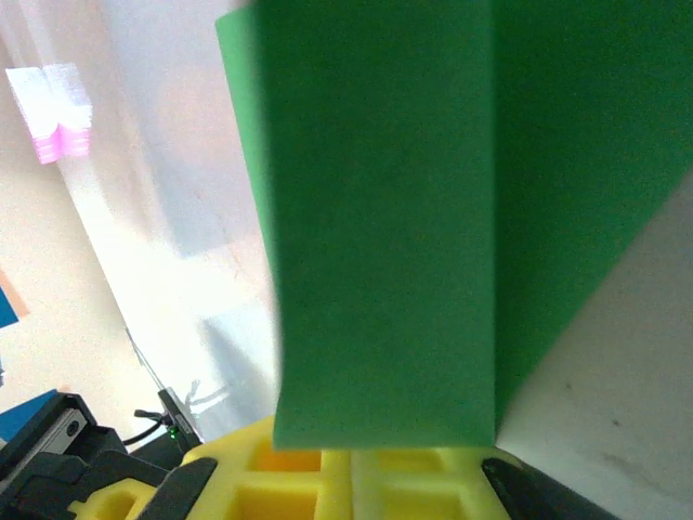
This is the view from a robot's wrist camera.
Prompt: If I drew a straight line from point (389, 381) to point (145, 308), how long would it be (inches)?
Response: About 14.8 in, straight-line.

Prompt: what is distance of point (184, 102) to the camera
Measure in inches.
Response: Roughly 4.6 in from the viewpoint.

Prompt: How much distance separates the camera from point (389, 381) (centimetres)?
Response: 6.3 cm from the camera.

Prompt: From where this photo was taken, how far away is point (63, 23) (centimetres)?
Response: Depth: 20.4 cm.

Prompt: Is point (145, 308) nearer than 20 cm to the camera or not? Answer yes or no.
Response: no

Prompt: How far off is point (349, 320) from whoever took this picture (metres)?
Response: Around 0.061 m.

